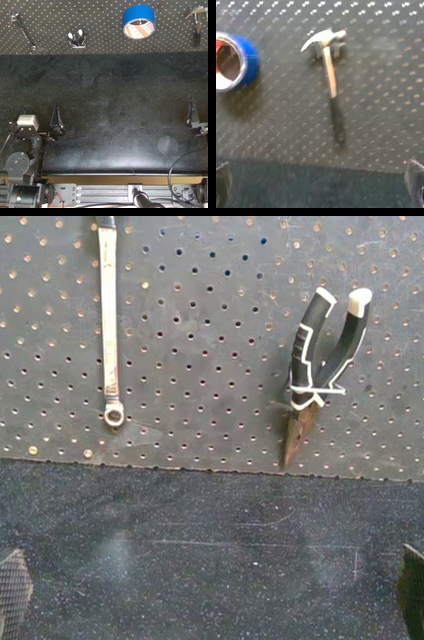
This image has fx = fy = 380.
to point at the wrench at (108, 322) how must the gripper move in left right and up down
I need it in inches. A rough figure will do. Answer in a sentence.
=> That's 4 inches left and 0 inches up.
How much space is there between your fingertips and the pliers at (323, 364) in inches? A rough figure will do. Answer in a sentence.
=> That's about 10 inches.
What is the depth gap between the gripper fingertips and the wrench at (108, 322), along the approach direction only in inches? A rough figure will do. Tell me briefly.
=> 10 inches along the approach axis.
